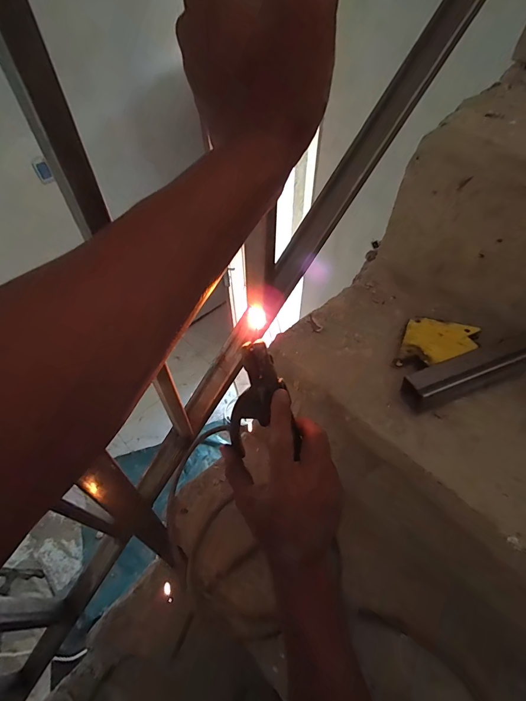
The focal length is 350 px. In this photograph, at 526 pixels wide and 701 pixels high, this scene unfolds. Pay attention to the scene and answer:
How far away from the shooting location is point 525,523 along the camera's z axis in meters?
0.321

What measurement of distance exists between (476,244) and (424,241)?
0.063m

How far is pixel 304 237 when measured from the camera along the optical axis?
0.368m

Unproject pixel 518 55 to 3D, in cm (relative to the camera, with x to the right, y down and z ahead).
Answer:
(34.1, -39.4, 46.1)

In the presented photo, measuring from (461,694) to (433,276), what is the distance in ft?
1.658

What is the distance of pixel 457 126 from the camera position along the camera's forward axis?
1.211 ft

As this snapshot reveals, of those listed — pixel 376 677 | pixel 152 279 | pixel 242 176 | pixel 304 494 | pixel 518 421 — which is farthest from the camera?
pixel 376 677

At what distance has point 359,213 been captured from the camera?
2.562ft

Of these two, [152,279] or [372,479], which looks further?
[372,479]

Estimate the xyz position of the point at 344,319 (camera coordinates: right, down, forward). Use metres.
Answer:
(0.109, -0.042, 0.464)

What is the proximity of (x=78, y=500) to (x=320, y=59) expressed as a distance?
40.8 centimetres

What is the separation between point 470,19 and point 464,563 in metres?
0.542

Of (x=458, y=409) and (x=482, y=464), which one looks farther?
(x=458, y=409)

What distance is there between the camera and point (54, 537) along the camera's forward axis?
7.427 feet

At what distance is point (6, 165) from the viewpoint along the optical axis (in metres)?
0.320

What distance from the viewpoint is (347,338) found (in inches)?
17.66

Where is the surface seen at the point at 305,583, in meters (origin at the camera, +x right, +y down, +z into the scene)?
(0.040, 0.215, 0.319)

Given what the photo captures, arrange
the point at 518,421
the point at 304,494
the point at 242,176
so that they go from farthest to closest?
the point at 518,421 → the point at 304,494 → the point at 242,176

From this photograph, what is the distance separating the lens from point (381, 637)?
44.2 cm

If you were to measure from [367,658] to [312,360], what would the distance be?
376mm

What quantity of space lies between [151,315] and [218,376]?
247 millimetres

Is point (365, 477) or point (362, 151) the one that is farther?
point (365, 477)

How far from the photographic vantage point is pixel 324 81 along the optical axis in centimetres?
17.1
